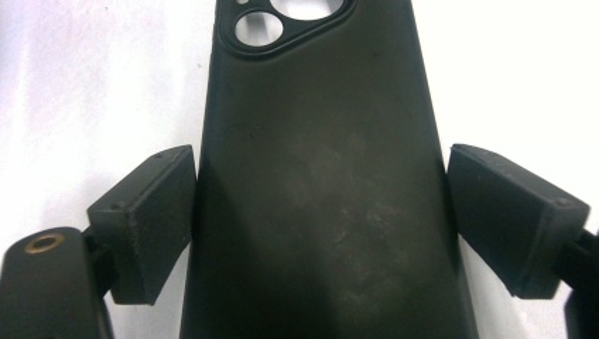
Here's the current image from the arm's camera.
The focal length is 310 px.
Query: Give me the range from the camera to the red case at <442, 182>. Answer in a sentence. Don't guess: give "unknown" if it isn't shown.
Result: unknown
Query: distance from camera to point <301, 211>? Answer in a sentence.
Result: Its depth is about 84 mm.
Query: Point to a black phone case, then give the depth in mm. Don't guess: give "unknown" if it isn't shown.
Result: <318, 184>, 86 mm
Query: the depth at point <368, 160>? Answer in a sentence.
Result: The camera is 88 mm from point <368, 160>.
